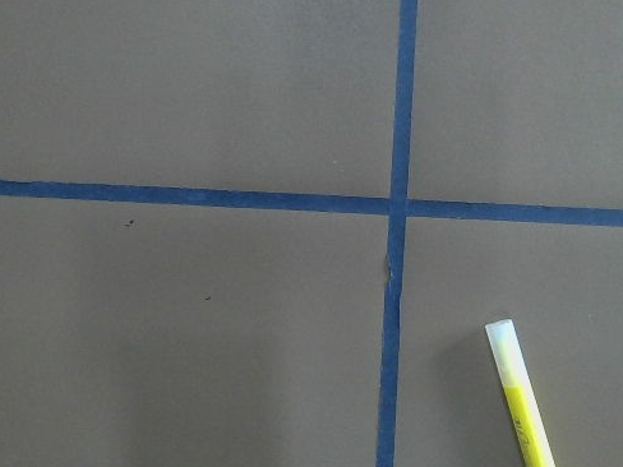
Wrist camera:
(1) distance camera the surface at <331, 317>
Answer in centimetres. Just the number.
Solution: 35.0
(2) distance camera the surface at <355, 102>
Answer in centimetres. Just the number.
Solution: 35.4
(3) distance camera the surface at <284, 161>
Answer in centimetres. Just the number.
Solution: 35.4
(4) distance camera the surface at <411, 334>
Answer in centimetres. Just the number.
Solution: 34.8
(5) distance camera the surface at <610, 437>
Answer in centimetres. Just the number.
Solution: 34.1
